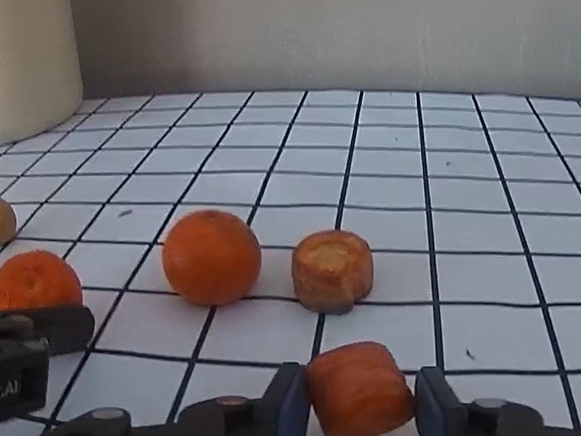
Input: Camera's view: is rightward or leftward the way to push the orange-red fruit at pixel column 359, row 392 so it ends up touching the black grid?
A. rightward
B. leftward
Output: A
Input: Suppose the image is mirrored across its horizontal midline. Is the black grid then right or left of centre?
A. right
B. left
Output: A
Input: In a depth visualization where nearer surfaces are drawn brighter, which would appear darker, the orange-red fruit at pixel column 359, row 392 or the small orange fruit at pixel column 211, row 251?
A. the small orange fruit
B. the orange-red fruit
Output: A
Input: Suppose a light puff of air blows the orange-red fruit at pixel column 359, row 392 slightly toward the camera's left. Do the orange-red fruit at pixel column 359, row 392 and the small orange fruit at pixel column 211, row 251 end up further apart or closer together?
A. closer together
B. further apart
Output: A
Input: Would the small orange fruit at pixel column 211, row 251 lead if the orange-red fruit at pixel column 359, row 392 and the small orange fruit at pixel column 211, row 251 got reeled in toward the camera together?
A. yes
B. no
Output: B
